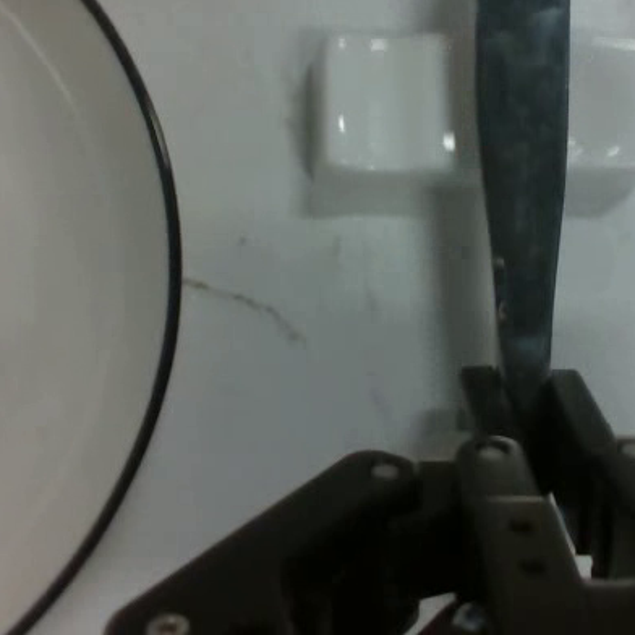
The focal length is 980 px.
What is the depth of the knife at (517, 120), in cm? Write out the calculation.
True size ≈ 1.6 cm
Endpoints: (478, 120), (568, 121)
Apparent size = √((568 − 478)² + (121 − 120)²) = 90 px
Distance from the camera = focal length × true size / apparent size = 980 × 1.6 / 90 = 17.4 cm
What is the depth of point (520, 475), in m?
0.131
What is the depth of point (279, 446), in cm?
20.6
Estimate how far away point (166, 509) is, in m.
0.202
